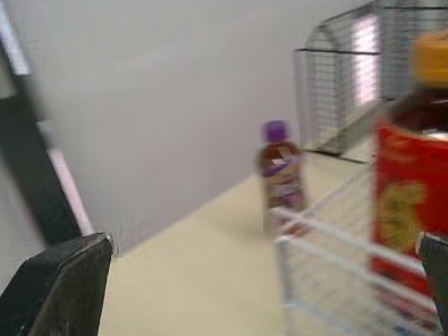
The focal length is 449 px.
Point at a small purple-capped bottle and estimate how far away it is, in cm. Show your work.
Pixel: (280, 173)
Endpoints: (262, 178), (302, 173)
Size in the image = √((302 - 262)² + (178 - 173)²) = 40 px
Physical size ≈ 5.1 cm
Depth = focal length · physical size / size in the image = 449 · 5.1 / 40 = 57.2 cm
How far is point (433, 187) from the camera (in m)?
0.230
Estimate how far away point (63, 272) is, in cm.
7.3
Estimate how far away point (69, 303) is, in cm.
7.4
